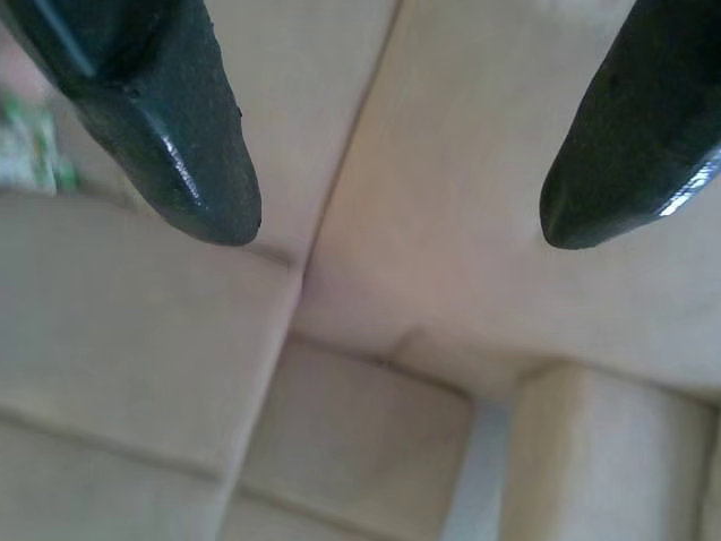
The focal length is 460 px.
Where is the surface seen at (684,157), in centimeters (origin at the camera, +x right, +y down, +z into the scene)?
(4.6, -1.6, 6.4)

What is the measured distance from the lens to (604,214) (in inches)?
3.20

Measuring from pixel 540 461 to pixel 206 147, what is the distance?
83.3 cm

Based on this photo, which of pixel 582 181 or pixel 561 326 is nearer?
pixel 582 181

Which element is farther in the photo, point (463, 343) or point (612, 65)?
point (463, 343)

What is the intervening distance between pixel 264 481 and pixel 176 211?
31.84 inches

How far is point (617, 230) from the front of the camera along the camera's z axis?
0.275ft

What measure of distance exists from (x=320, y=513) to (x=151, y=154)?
0.83 meters

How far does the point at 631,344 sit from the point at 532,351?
16.0 centimetres

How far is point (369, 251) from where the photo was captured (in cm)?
79.0

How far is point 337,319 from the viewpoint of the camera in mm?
915

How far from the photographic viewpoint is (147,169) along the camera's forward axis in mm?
66

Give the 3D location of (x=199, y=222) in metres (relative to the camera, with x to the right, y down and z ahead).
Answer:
(-0.027, -0.008, 0.078)

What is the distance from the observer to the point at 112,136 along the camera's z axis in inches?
2.41

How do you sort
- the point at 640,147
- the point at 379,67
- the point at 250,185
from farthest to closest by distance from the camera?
the point at 379,67, the point at 250,185, the point at 640,147

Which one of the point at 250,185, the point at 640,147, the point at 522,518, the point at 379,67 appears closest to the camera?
the point at 640,147

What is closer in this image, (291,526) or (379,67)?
(379,67)

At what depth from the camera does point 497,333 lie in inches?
32.99

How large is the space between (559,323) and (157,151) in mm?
823

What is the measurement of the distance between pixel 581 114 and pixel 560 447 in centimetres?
83.0

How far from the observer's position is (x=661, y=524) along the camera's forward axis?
0.73 m

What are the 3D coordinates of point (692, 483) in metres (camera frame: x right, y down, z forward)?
(0.538, 0.346, 0.749)

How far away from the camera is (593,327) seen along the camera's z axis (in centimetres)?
78.2
